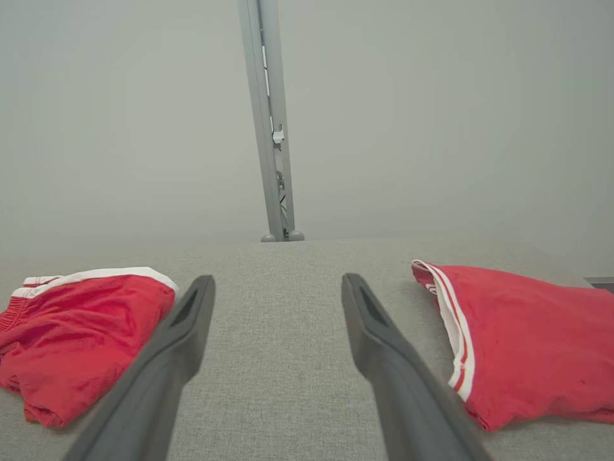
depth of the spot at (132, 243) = 0.813 m.
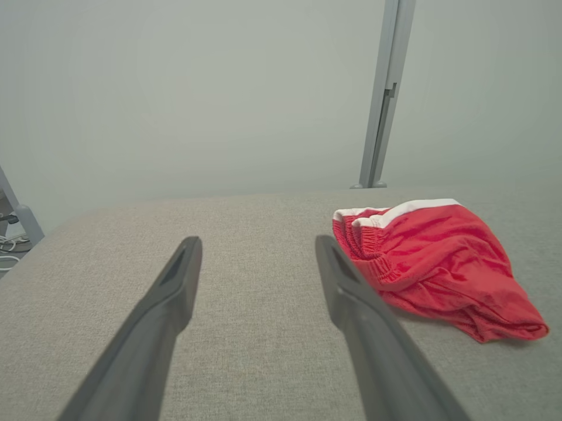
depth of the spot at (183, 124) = 0.696 m.
